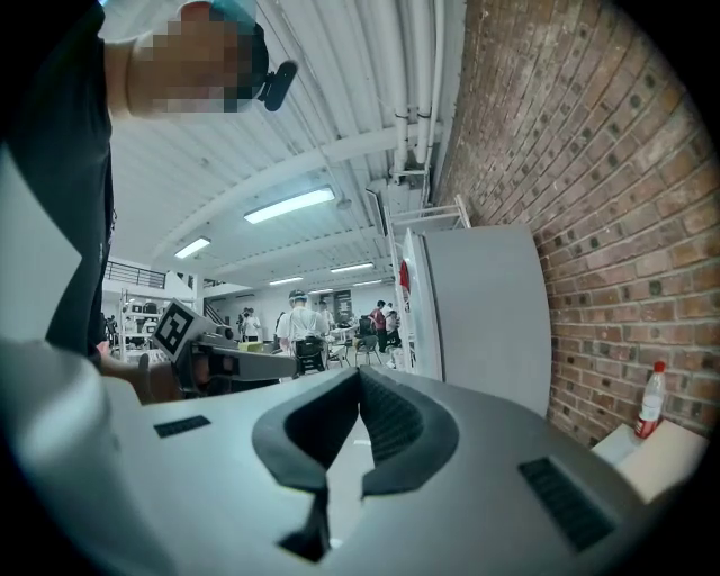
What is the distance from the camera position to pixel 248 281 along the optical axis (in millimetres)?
3988

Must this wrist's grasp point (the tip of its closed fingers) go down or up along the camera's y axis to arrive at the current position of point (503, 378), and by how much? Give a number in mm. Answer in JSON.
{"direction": "down", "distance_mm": 293}

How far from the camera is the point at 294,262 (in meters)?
3.982

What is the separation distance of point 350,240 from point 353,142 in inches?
81.99

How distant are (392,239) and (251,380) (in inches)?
46.80

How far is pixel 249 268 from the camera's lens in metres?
3.973

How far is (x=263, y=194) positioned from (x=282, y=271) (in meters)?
2.404

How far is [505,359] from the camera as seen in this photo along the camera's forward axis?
48.9cm

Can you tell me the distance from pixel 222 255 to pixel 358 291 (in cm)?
354.4

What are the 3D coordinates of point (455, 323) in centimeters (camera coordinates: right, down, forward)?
(34.5, 13.1, 55.6)

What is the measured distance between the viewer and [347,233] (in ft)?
11.139

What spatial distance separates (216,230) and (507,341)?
394.9cm

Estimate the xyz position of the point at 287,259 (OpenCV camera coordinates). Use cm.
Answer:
(-169.9, -65.9, 385.0)

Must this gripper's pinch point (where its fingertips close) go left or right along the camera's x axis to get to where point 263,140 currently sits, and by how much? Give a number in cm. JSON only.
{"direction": "left", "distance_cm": 94.8}

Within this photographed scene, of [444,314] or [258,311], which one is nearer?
[444,314]

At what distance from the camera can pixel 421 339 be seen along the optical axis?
2.307 ft

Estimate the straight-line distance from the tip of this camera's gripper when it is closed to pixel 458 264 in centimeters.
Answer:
62.1

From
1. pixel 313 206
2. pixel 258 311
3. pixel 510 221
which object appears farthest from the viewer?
pixel 258 311

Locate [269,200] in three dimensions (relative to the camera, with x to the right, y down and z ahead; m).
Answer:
(-1.306, -1.261, 2.167)

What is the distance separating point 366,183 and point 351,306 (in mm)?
2882

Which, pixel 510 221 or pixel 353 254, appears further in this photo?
pixel 353 254

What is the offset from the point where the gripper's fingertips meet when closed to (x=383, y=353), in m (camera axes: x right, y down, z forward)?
(0.642, 1.700, 4.151)

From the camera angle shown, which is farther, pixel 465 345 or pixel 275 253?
pixel 275 253

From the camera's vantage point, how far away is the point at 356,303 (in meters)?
4.302

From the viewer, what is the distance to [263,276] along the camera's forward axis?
405.2 centimetres

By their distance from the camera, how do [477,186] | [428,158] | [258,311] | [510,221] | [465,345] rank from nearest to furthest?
[465,345] < [510,221] < [477,186] < [428,158] < [258,311]

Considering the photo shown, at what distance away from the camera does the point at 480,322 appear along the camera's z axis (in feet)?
1.750
